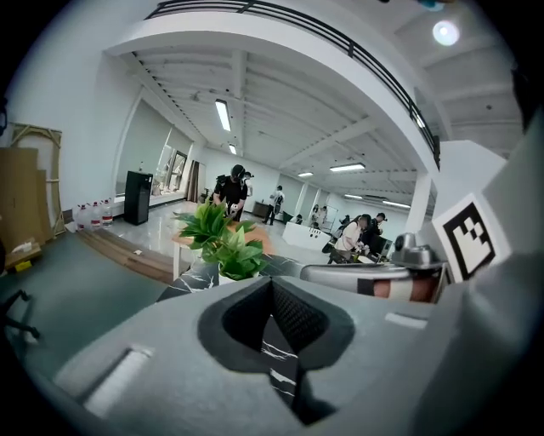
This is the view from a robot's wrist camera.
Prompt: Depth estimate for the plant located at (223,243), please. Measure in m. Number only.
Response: 0.30

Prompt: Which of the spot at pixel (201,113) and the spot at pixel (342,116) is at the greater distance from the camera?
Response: spot at pixel (201,113)

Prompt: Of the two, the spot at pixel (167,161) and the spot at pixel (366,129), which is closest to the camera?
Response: spot at pixel (366,129)

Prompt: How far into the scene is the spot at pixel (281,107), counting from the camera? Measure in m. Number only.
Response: 1.90

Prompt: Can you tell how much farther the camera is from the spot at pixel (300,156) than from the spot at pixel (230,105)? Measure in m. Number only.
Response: 1.71

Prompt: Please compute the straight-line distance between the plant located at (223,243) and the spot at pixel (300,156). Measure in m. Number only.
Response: 4.17

